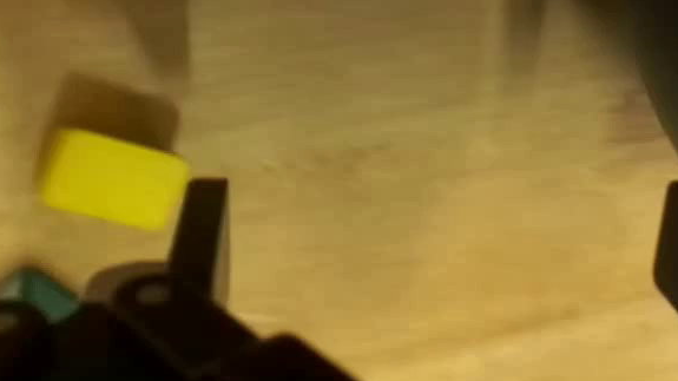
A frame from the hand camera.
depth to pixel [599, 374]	30.5 cm
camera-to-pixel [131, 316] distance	11.0 cm
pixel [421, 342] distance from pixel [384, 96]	9.2 cm
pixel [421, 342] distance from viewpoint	27.4 cm
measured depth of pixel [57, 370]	10.9 cm
